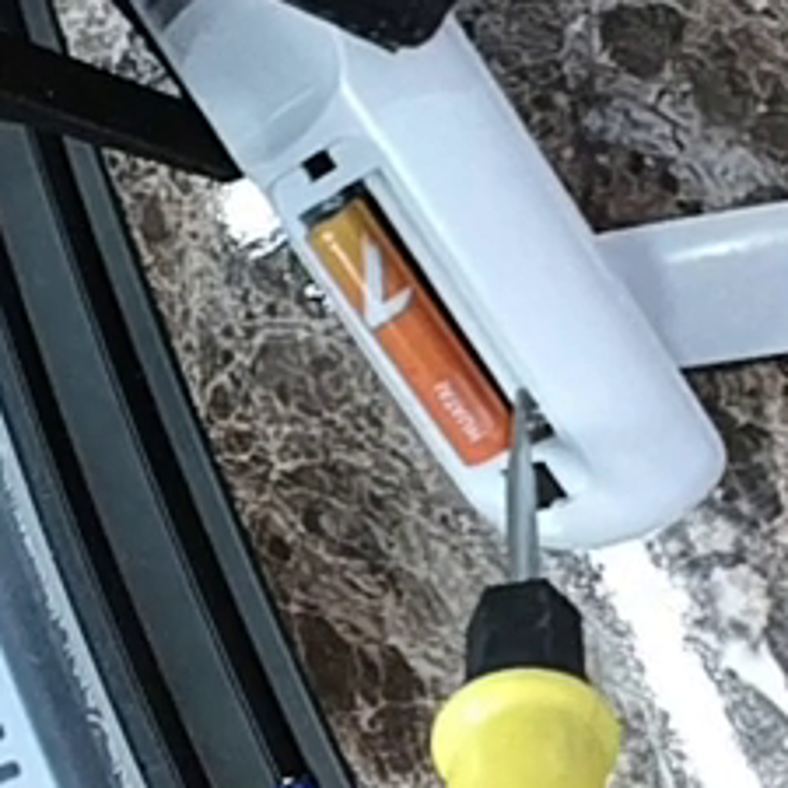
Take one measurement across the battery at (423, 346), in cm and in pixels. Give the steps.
True size ≈ 4.2 cm
Opposite edges: (331, 211), (498, 457)
Size in the image = sqrt((498 - 331)^2 + (457 - 211)^2) = 297 px
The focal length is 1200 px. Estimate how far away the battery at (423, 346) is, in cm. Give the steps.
Distance from the camera = focal length * true size / size in the image = 1200 * 4.2 / 297 = 17.0 cm
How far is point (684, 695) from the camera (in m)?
0.223
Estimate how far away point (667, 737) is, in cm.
22.4
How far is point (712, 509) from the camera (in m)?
0.223
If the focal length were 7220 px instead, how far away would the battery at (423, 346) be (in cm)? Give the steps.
Distance from the camera = focal length * true size / size in the image = 7220 * 4.2 / 297 = 102.1 cm
